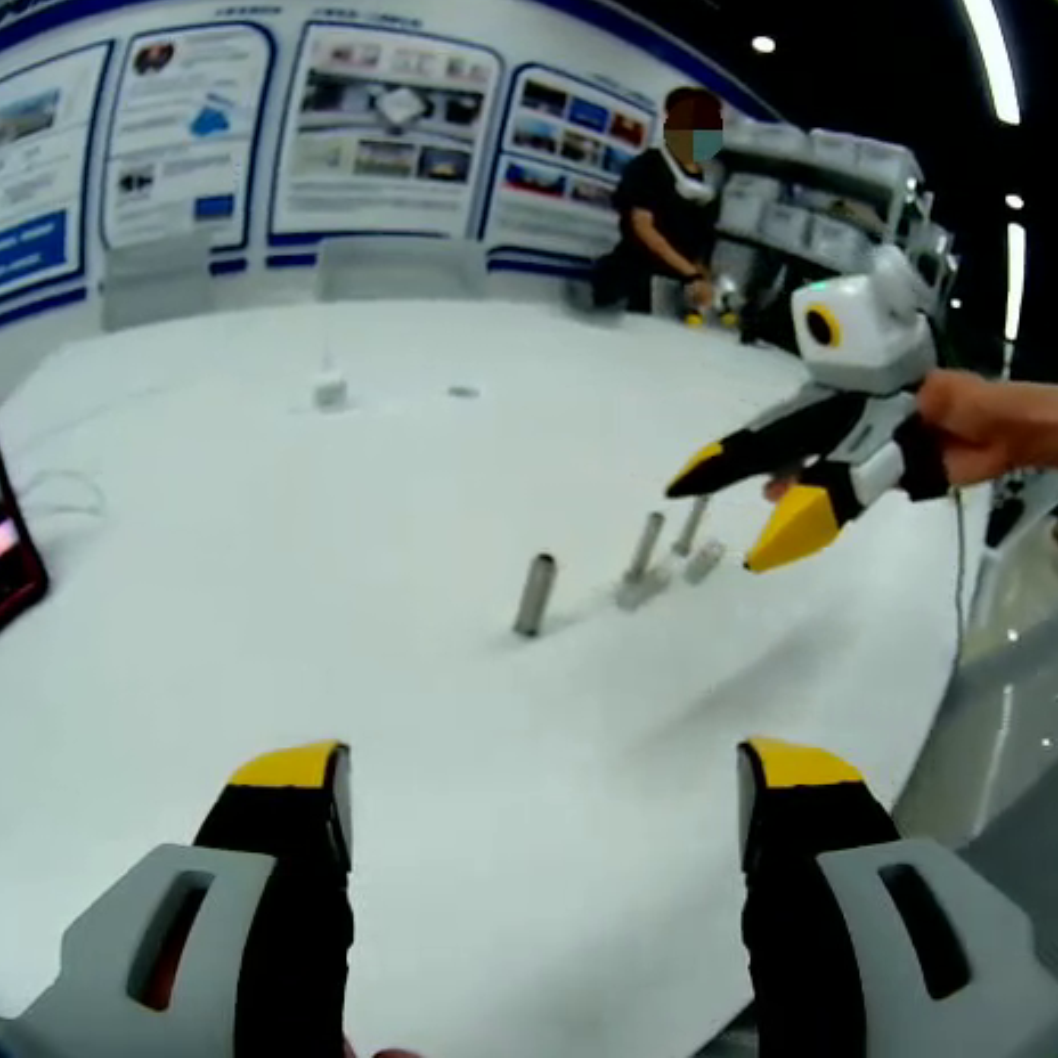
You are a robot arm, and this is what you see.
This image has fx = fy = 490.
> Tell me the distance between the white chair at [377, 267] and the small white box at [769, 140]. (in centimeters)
The direct distance between the white chair at [377, 267] and the small white box at [769, 140] works out to 240.0 centimeters.
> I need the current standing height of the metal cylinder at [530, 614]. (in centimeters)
In this pose, the height of the metal cylinder at [530, 614] is 5.5 centimeters.
